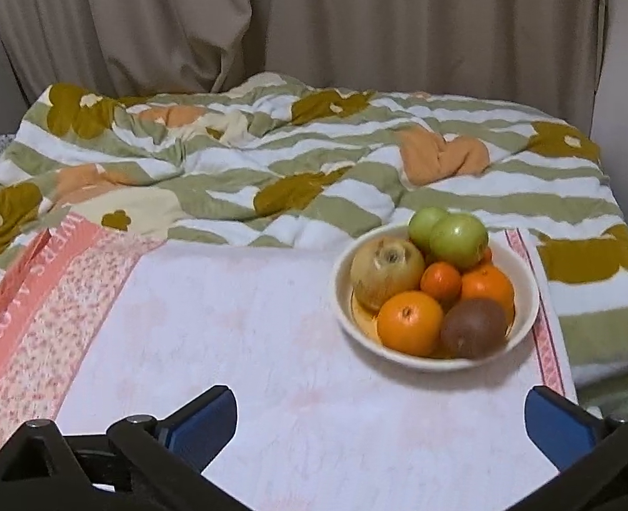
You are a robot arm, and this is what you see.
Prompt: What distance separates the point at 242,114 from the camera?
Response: 1.246 m

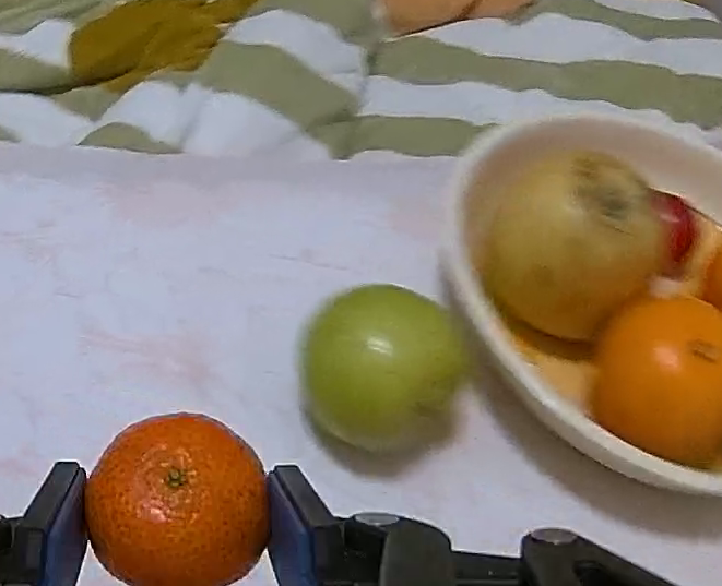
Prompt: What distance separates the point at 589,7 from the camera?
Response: 0.900 m

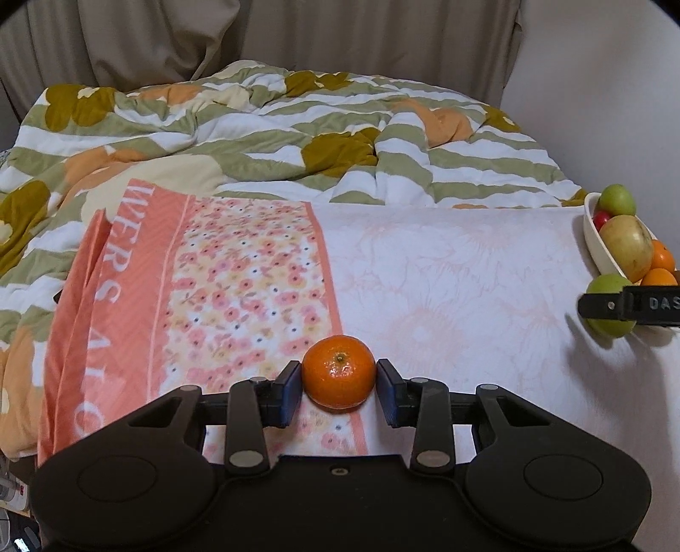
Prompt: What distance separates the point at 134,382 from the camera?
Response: 0.151 m

